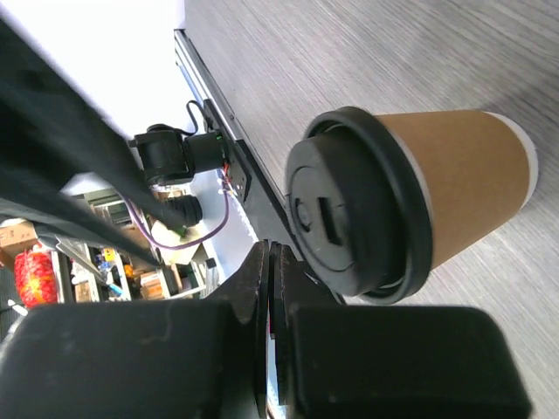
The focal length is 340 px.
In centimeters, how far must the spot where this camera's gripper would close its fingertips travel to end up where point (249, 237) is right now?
48.2

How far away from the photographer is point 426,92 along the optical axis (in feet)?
0.683

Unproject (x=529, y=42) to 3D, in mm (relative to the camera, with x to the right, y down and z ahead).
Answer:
(112, -75, 153)

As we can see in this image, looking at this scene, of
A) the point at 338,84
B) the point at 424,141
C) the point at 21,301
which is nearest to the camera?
the point at 424,141

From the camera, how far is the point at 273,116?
1.324ft

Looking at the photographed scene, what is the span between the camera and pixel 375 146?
0.388ft

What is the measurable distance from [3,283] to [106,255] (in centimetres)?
103.0

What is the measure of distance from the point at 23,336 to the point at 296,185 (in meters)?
0.131

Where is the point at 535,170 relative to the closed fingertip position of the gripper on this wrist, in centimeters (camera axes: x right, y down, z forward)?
(12.5, -3.6, 1.2)

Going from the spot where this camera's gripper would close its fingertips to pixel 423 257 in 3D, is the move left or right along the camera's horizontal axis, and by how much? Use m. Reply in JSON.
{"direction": "right", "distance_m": 0.052}

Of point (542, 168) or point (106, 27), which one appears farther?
point (106, 27)

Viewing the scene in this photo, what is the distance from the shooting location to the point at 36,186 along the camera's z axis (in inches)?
4.94

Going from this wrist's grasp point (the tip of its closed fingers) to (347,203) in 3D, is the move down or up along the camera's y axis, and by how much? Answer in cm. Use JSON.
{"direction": "up", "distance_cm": 2.0}

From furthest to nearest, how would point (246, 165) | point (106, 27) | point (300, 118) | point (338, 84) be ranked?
point (106, 27)
point (246, 165)
point (300, 118)
point (338, 84)

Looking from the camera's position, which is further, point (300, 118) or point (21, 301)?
point (21, 301)

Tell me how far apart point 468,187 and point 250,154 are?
16.24 inches

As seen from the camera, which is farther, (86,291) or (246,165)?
(86,291)

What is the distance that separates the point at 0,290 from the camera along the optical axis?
3497 mm

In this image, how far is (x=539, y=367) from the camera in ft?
0.624

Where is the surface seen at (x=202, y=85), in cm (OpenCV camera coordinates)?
(-14.5, -22.7, 62.9)

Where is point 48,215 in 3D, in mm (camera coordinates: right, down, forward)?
(-88, 2, 128)

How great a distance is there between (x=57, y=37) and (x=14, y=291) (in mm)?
3958

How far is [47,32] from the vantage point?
0.601 metres

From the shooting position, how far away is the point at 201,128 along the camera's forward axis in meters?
0.705

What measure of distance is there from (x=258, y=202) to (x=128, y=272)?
361.3cm

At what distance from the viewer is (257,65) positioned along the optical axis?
1.337 feet

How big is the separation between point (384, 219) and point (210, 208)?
76.9cm
